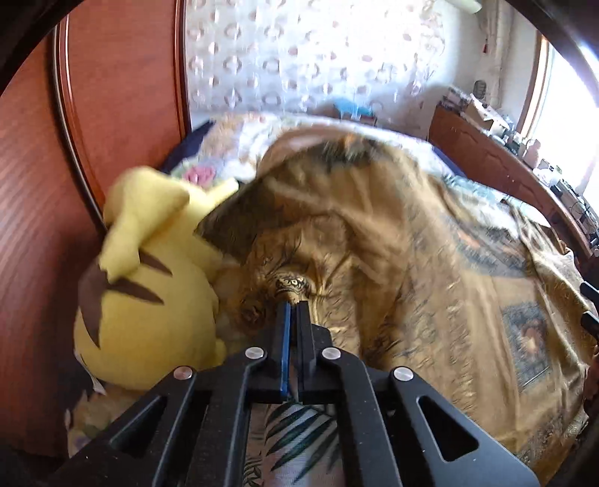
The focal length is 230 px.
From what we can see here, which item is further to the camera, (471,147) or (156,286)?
(471,147)

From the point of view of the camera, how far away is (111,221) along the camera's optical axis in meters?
0.260

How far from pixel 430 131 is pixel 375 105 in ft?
2.230

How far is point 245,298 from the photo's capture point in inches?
6.18

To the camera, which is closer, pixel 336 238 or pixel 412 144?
pixel 336 238

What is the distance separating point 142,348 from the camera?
20.2cm

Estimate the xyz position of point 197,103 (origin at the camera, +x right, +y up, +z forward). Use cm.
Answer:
(-83.9, 128.0, 157.6)

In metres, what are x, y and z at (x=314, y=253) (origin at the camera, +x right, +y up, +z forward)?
(0.014, -0.001, 0.154)

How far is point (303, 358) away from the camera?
0.249 feet

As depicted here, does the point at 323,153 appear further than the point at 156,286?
No

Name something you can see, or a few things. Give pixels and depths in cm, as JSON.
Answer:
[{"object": "yellow plush", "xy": [150, 285], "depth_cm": 24.6}]

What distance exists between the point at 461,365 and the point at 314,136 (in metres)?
0.271

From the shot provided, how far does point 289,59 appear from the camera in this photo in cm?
135.5

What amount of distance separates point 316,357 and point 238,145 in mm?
890

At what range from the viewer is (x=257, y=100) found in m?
1.617

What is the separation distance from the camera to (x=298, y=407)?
0.357 ft

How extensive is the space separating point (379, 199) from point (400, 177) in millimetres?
47

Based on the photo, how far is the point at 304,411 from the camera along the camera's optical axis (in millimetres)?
107
